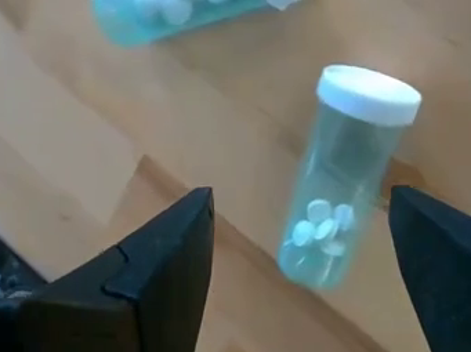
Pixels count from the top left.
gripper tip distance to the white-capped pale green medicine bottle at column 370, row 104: 1in
